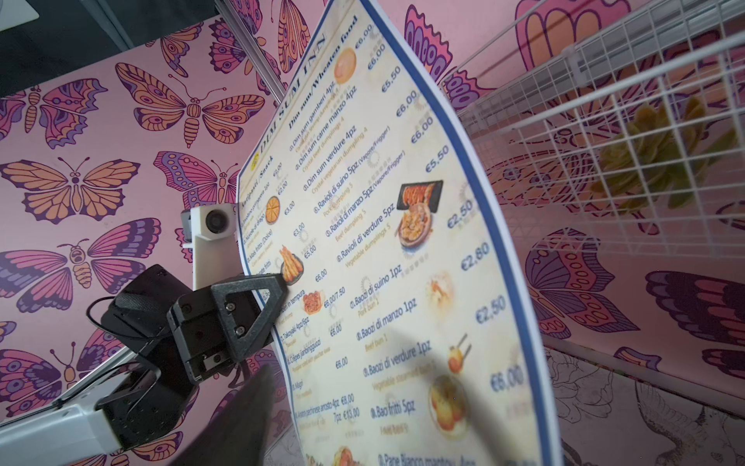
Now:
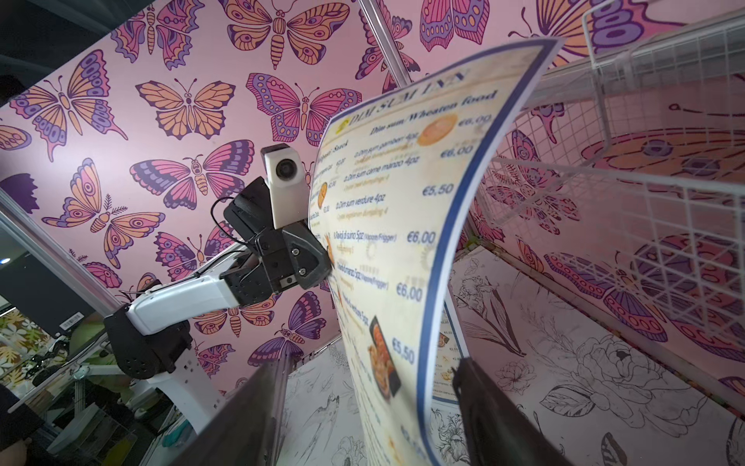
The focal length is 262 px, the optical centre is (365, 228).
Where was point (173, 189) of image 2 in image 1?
[36, 286]
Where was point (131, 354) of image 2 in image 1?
moved
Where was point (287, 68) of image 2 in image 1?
[202, 147]
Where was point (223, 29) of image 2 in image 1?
[129, 111]
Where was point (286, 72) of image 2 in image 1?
[201, 150]
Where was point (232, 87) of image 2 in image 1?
[135, 165]
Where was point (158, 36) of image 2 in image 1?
[42, 115]
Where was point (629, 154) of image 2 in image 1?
[498, 181]
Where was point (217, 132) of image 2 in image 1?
[111, 212]
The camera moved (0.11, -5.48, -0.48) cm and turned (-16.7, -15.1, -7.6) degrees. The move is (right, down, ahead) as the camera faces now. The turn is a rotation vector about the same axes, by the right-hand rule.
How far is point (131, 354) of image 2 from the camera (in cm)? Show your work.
In image 1: it moved, so can't triangulate
Depth by eye ~ 41.1 cm
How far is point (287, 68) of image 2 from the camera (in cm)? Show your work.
In image 1: (202, 147)
Lens distortion: small, but non-square pixels can throw off triangulation
Depth by eye ~ 67.9 cm
